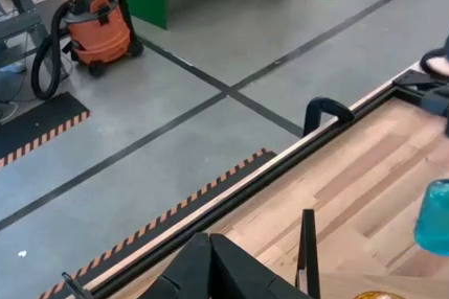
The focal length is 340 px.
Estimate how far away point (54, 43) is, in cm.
263.7
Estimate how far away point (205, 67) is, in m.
2.631
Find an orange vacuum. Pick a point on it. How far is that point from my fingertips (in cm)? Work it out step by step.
Where the fingertips would meet: at (212, 249), depth: about 11.0 cm
Orange vacuum: at (96, 18), depth: about 260.2 cm
Forward = object depth - fingertip depth = 260.2 - 11.0 = 249.2 cm
Right of the fingertips: about -66.2 cm
Down from the fingertips: about -134.9 cm
Straight-line distance = sqrt(forward^2 + right^2 + down^2) = sqrt(249.2^2 + (-66.2)^2 + (-134.9)^2) = 291.0 cm
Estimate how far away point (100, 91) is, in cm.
268.1
